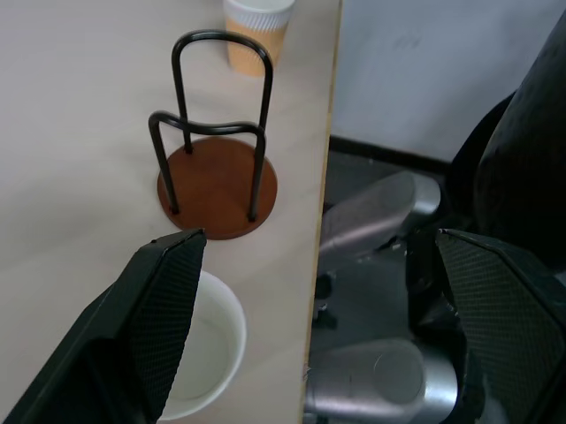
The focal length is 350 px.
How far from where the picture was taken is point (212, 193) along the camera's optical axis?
305 mm

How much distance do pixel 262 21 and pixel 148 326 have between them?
33.2 cm

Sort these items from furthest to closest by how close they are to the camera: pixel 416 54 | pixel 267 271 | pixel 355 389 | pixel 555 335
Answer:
pixel 416 54, pixel 355 389, pixel 267 271, pixel 555 335

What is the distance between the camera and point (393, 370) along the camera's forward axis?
378mm

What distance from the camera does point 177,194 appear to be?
0.300 meters

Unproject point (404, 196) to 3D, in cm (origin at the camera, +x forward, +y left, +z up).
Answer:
(46.3, -16.2, 2.2)

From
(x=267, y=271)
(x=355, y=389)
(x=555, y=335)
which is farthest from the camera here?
(x=355, y=389)

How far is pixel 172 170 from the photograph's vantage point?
310mm

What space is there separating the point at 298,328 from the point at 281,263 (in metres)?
0.054

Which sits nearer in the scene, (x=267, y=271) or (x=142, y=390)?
(x=142, y=390)

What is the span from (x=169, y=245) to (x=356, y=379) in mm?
392

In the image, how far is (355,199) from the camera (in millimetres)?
555

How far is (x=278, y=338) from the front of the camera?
0.269 meters

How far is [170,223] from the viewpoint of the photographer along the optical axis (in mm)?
295

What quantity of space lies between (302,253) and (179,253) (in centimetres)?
22.8

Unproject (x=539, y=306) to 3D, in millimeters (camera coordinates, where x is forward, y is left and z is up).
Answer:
(65, -48, -18)

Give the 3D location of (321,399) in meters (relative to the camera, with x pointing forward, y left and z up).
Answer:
(0.430, -0.048, -0.232)

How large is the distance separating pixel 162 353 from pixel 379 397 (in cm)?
38.0

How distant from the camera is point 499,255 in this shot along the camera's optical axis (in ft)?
0.254

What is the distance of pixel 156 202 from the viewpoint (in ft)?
0.991

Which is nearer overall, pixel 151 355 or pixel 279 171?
pixel 151 355

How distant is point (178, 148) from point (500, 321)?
30.8cm

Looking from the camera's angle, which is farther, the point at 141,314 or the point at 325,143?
the point at 325,143
